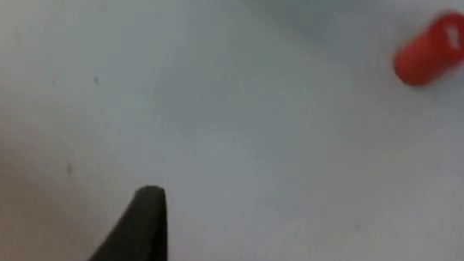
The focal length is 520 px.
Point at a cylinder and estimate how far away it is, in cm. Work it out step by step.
Position in the image: (429, 52)
Edges: (420, 32), (450, 69)
Size in the image = sqrt((450 - 420)^2 + (69 - 32)^2) = 48 px
True size: about 2.8 cm
Distance from the camera = focal length * true size / size in the image = 520 * 2.8 / 48 = 30.3 cm
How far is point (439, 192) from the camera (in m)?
0.34
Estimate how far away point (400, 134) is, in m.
0.35
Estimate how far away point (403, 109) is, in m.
0.36
